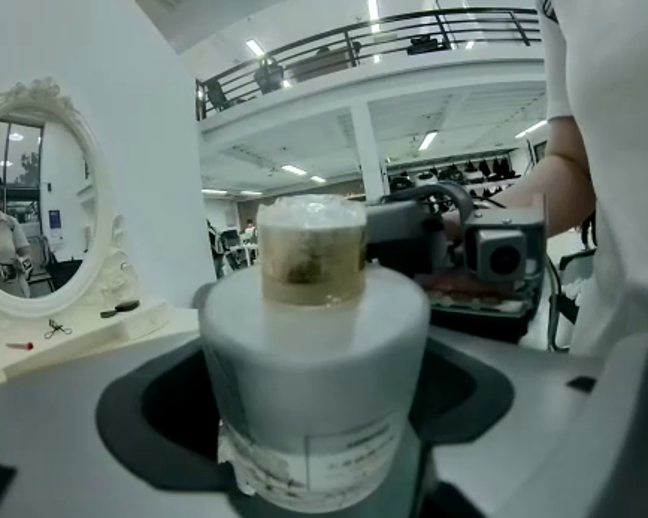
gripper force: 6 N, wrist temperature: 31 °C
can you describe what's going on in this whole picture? a whitish bottle with a tan, cloudy-looking top sits up close in front of the camera, with a grey and black device and a person in a white top behind it on the right. on the left there's a white wall with an ornate mirror above a small ledge holding a few little items. the background is a bright two-level indoor space with ceiling lights and an upper level.
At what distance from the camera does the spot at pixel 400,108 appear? around 271cm
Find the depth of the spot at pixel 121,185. around 59cm
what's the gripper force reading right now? 6 N
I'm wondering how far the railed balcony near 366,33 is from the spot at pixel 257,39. around 216cm
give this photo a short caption close-up of a whitish bottle in a bright indoor space
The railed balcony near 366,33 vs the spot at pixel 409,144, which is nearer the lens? the railed balcony near 366,33
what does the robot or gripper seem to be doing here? it looks like it's holding or reaching for the whitish container right in front of it.
